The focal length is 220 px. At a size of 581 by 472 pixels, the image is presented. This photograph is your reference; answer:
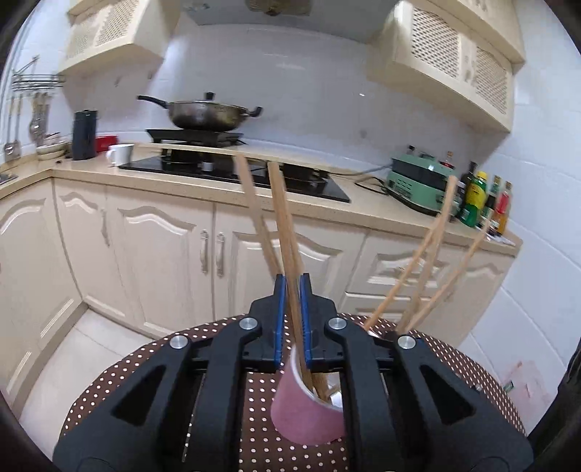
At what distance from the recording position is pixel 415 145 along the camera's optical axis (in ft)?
3.311

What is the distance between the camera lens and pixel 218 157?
636mm

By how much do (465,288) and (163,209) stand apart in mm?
1093

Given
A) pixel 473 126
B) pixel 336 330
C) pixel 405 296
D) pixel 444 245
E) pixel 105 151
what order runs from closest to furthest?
pixel 336 330
pixel 444 245
pixel 405 296
pixel 105 151
pixel 473 126

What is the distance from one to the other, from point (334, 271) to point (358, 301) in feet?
0.499

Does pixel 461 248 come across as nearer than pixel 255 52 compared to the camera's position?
Yes

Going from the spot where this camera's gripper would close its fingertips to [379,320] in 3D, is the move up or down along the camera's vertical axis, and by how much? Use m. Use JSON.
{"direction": "down", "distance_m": 0.118}

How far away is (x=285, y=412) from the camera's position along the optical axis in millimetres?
125

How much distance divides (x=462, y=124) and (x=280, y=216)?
1418mm

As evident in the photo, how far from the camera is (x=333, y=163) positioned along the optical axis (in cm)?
106.2

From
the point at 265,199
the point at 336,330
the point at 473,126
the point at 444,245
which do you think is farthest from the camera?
the point at 473,126

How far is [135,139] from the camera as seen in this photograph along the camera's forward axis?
1.002 meters

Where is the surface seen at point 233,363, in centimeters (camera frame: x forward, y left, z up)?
(5.7, 1.8, -4.3)

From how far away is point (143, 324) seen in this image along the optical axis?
0.760 m

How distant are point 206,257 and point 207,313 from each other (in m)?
0.241

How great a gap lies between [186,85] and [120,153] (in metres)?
0.577

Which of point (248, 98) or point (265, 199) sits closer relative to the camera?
point (265, 199)

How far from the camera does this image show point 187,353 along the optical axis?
60 millimetres

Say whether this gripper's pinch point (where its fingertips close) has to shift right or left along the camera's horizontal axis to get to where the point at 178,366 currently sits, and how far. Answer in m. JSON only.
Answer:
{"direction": "left", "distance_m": 0.035}

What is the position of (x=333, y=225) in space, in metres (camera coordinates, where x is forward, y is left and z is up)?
(0.562, -0.105, -0.002)

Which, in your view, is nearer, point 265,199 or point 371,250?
point 265,199

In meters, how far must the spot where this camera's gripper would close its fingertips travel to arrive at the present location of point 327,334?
0.058

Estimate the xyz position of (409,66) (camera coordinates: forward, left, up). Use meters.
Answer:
(0.597, -0.440, 0.590)

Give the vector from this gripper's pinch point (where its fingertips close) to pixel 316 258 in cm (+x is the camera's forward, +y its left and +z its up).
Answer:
(47.2, -6.7, -5.8)

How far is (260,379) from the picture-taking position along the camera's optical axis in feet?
0.651

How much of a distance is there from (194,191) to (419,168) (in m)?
0.728

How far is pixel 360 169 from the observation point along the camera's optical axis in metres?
1.068
